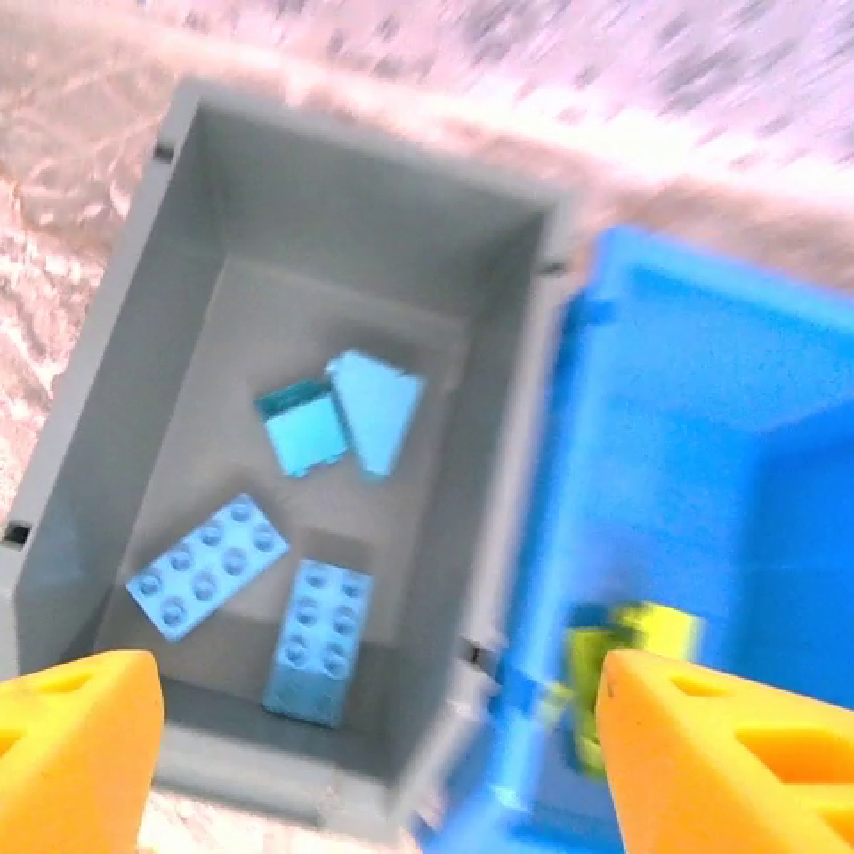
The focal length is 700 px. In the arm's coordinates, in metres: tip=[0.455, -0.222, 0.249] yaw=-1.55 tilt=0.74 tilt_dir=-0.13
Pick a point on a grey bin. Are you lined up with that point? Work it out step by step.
Grey bin: pixel (75, 463)
Going straight down, the gripper lands at: (309, 648)
Offset right in the image ≈ -0.080 m
Offset up in the image ≈ 0.058 m
Image right, in the arm's axes = (cos(yaw), sin(yaw)) = (cos(-1.55), sin(-1.55)) = (0.021, -1.000)
Image up, in the arm's axes = (-sin(yaw), cos(yaw)) = (1.000, 0.021)
Move = offset right × image right + offset up × image up = -0.080 × (0.021, -1.000) + 0.058 × (1.000, 0.021) = (0.056, 0.081) m
Goal = tip + move = (0.455, -0.222) + (0.056, 0.081) = (0.511, -0.141) m
Distance to move = √(0.056² + 0.081²) = 0.098 m
Lined up (within 0.02 m)? 0.098 ≥ 0.02, so no
